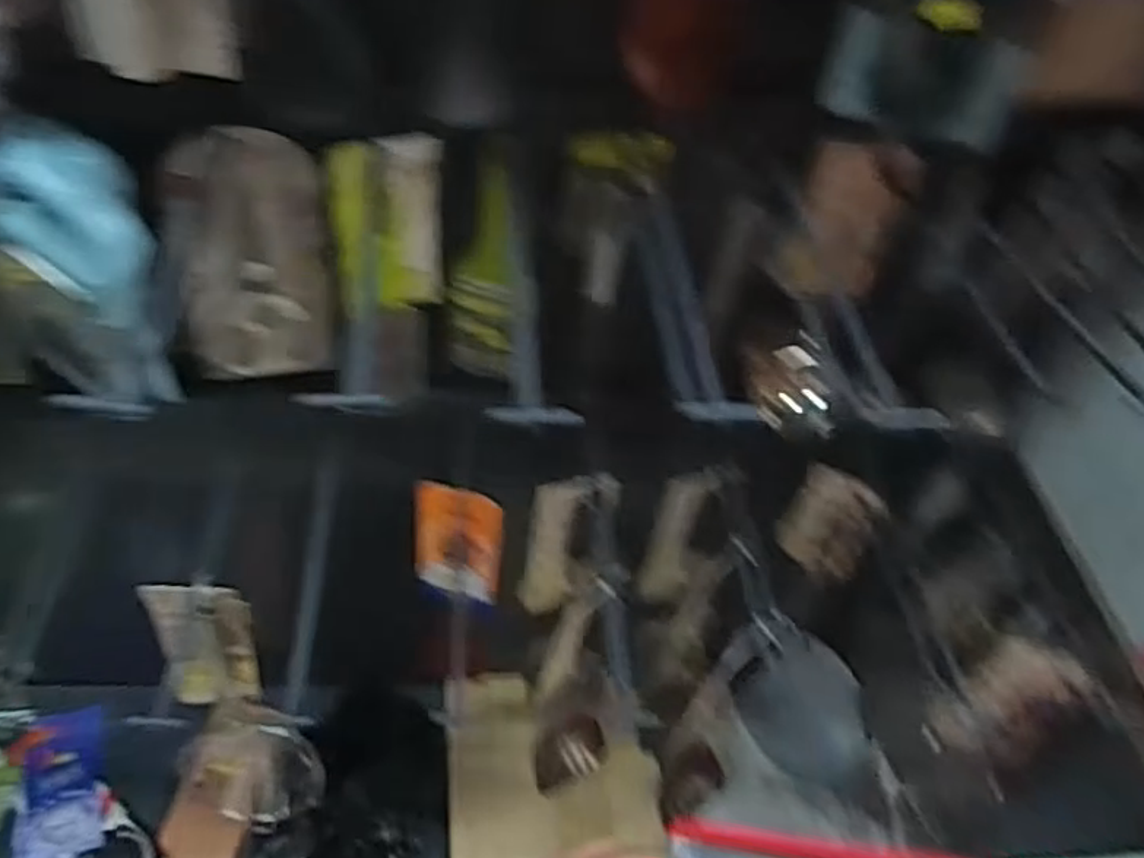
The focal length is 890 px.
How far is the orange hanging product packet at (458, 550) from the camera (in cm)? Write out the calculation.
Opposite edges: (458, 487), (458, 599)
True size ≈ 11.0 cm
Size in pixels = 599 - 487 = 112 px
Depth = focal length × true size / size in pixels = 890 × 11.0 / 112 = 87.4 cm
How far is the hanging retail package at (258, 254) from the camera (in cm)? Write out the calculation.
Opposite edges: (234, 125), (258, 380)
True size ≈ 21.4 cm
Size in pixels = √((258 - 234)² + (380 - 125)²) = 256 px
Depth = focal length × true size / size in pixels = 890 × 21.4 / 256 = 74.4 cm
